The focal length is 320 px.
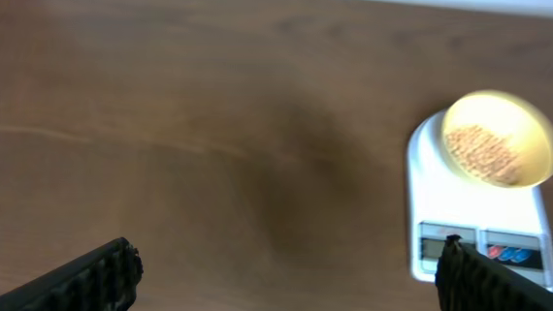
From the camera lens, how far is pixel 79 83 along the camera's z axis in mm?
473

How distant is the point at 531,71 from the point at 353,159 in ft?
1.130

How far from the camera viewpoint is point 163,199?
0.389 metres

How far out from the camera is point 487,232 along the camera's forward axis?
0.344m

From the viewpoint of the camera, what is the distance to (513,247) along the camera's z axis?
13.28 inches

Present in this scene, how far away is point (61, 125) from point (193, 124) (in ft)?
0.587

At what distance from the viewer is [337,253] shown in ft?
1.172

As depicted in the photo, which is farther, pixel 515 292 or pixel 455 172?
pixel 455 172

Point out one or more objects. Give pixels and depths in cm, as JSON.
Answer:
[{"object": "bowl", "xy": [502, 140], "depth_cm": 36.7}]

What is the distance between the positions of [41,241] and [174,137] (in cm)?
18.8

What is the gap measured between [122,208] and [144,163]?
0.062 metres

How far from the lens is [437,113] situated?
0.405 metres

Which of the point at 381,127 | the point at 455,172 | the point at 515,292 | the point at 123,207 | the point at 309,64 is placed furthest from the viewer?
the point at 309,64

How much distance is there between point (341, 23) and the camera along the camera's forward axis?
528 mm

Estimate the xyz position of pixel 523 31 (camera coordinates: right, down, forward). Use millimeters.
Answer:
(431, -217, 521)

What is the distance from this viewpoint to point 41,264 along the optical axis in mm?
356

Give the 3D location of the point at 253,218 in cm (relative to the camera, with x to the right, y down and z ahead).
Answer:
(-2.7, 7.5, 37.7)

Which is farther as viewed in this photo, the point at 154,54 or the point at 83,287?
the point at 154,54
